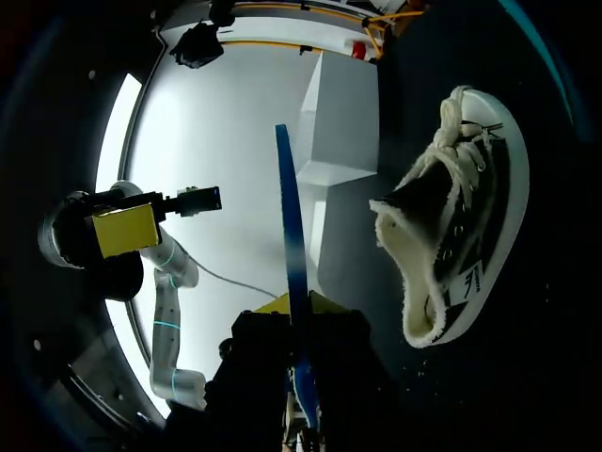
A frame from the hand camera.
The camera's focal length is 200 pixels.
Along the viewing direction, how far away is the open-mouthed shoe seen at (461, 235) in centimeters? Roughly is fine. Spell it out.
ten centimetres
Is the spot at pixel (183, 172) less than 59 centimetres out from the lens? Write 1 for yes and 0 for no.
0
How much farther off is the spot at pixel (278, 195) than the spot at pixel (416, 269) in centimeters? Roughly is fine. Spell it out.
one hundred forty-one centimetres
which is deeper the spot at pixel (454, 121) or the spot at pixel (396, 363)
the spot at pixel (396, 363)
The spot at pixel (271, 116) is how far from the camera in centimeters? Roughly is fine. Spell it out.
one hundred forty-nine centimetres
